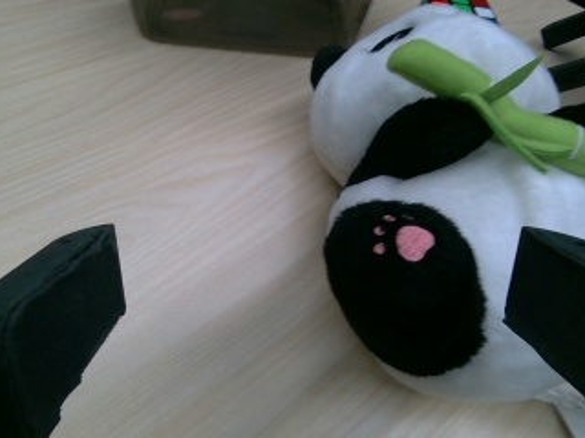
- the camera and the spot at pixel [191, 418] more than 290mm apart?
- no
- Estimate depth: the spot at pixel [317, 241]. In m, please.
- The camera is 0.249m from the spot at pixel [317, 241].
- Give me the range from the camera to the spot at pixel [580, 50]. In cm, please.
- Roughly 44.4cm.
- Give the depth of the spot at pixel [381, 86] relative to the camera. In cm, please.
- Maybe 20.2cm.
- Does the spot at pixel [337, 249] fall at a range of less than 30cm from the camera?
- yes
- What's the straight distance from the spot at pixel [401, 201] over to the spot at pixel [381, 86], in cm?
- Around 6.9cm, point to point.
